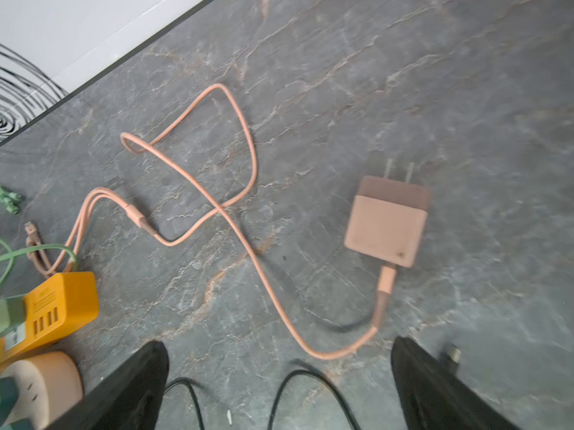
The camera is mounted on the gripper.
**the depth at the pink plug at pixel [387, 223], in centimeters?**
That's 14.6 cm.

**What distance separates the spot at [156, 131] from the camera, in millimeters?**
Approximately 263 mm.

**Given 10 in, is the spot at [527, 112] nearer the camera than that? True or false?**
true

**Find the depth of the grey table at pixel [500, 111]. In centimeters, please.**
16.1 cm, roughly.

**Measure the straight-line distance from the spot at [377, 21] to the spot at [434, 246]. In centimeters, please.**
17.5 cm or so.

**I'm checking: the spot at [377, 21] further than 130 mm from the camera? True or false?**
true

